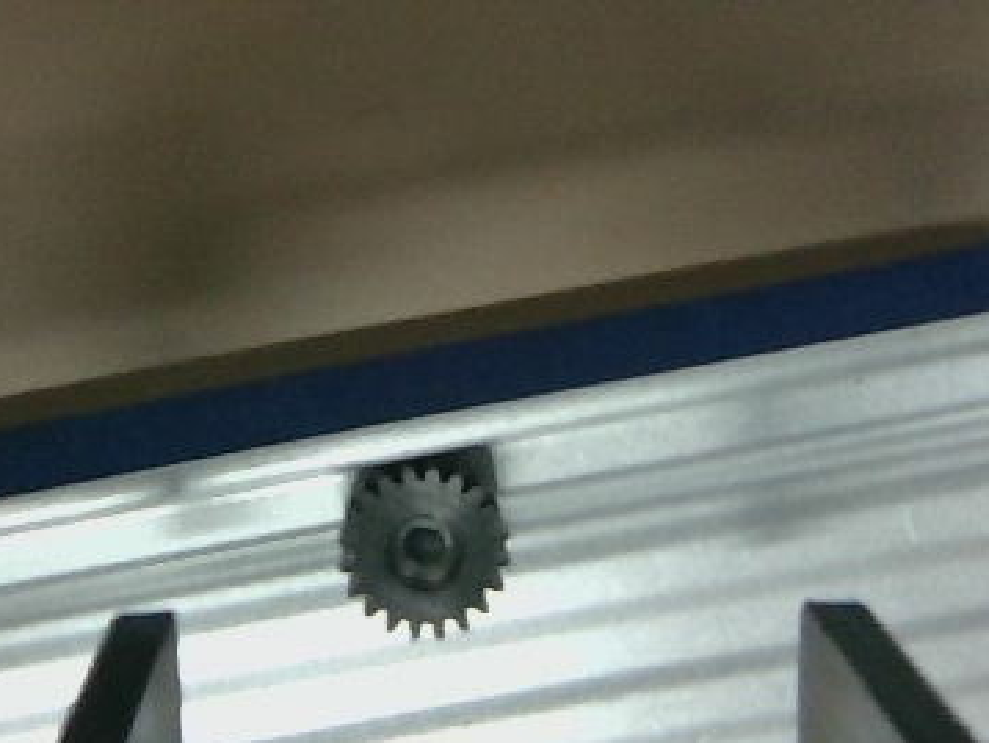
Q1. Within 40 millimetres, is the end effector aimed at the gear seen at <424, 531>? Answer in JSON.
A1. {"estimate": true}

